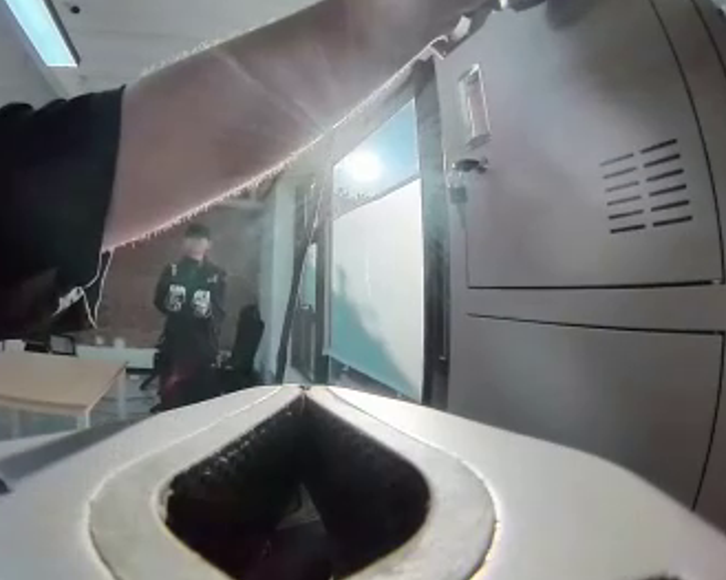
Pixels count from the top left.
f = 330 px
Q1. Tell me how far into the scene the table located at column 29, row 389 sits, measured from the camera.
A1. Approximately 1.41 metres

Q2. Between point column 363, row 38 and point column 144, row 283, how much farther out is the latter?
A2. Approximately 3.24 metres

